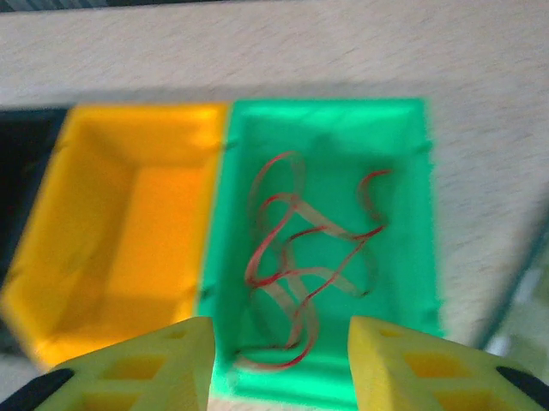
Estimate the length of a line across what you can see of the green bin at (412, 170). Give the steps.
Physical size ≈ 11.7 cm
Edges: (207, 256), (434, 253)
Size in the image = √((434 - 207)² + (256 - 253)²) = 227 px
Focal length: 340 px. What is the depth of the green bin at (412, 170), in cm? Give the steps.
Distance = focal length · physical size / size in the image = 340 · 11.7 / 227 = 17.5 cm
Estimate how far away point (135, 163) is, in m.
0.295
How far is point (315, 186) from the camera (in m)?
0.269
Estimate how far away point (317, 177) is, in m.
0.271
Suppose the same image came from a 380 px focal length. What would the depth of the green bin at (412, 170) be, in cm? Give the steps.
Distance = focal length · physical size / size in the image = 380 · 11.7 / 227 = 19.6 cm
